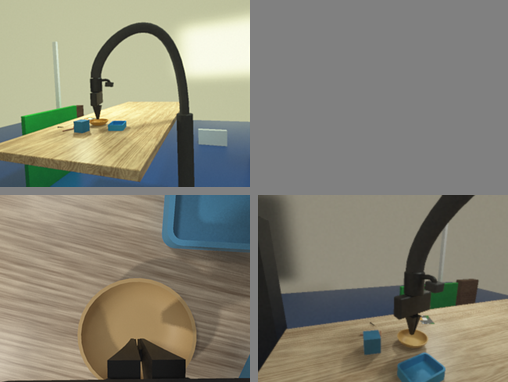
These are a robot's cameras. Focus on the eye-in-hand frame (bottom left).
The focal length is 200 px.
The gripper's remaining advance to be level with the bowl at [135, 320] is 1.0 inches.
